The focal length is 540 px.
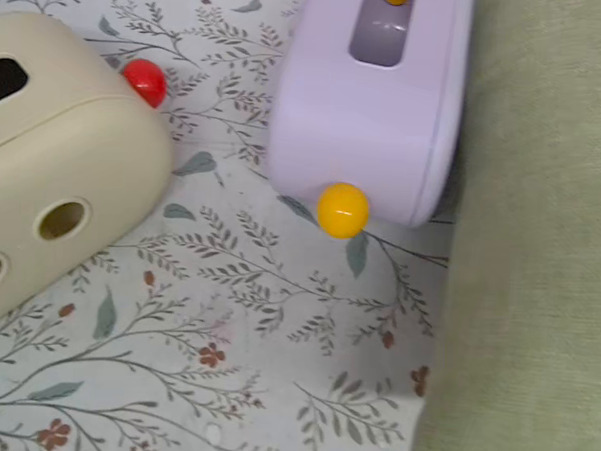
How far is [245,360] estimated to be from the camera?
0.316 m

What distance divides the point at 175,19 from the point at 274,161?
214 mm

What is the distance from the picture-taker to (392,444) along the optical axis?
29.1 cm

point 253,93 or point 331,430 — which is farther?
point 253,93

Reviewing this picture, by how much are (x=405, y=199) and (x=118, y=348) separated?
0.595 ft

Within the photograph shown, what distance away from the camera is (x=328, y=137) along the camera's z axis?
11.54 inches

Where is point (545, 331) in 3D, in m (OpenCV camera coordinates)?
(0.102, 0.041, 0.216)

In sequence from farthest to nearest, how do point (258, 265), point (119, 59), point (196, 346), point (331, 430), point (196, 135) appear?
point (119, 59), point (196, 135), point (258, 265), point (196, 346), point (331, 430)

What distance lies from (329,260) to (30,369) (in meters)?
0.179

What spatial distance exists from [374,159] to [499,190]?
0.226ft

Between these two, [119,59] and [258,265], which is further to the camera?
[119,59]

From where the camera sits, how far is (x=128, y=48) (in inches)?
17.46

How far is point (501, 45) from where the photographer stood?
0.321m

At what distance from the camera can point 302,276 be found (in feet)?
1.131

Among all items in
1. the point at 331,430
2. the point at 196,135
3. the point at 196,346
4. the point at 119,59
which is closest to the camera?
the point at 331,430

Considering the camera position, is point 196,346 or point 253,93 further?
point 253,93

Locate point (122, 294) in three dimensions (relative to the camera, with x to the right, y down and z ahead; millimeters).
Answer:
(-105, 39, 335)

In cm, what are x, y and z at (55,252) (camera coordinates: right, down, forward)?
(-13.4, 1.4, 31.3)

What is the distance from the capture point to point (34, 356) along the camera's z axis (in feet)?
1.030

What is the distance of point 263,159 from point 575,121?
210mm

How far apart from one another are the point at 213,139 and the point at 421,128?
17.2cm

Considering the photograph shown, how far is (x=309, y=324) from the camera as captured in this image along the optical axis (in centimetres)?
32.9

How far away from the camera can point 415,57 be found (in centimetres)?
29.7
